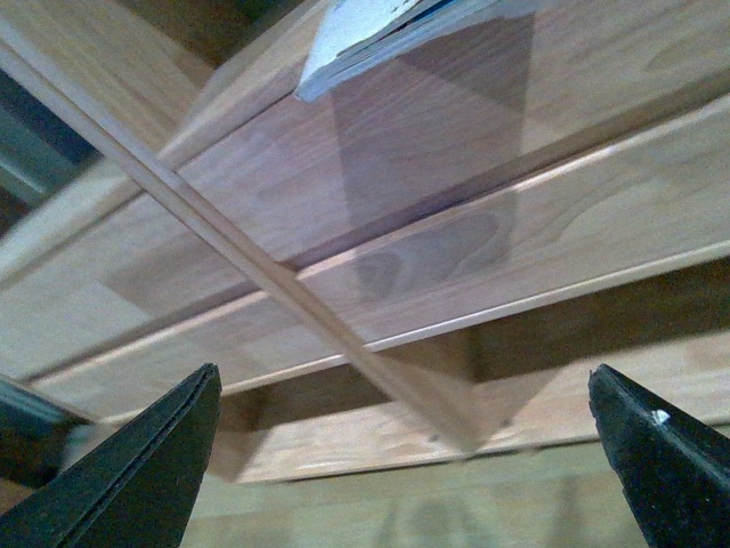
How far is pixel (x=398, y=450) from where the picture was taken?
About 905 millimeters.
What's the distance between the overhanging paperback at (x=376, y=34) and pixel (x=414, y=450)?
About 823 millimeters.
